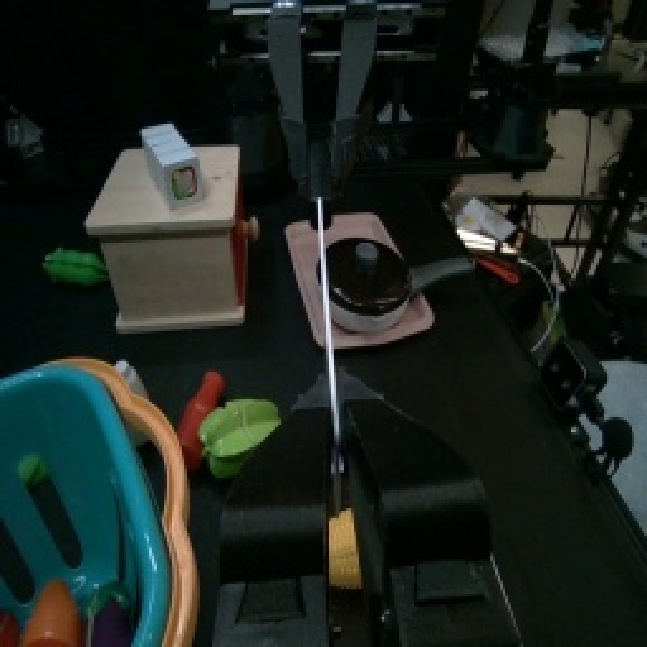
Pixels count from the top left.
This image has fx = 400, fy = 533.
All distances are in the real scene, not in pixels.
### Judging from the image, how far is the point at (150, 554) from the point at (246, 299)? Roughly is fine.
About 33 cm.

### Is the black pan in front of the point at (34, 587), as seen from the camera? Write 1 for yes and 0 for no. If it isn't there, say "not visible".
0

### what's the real distance the point at (539, 79) to the point at (294, 334)
Roughly is fine.
About 58 cm.

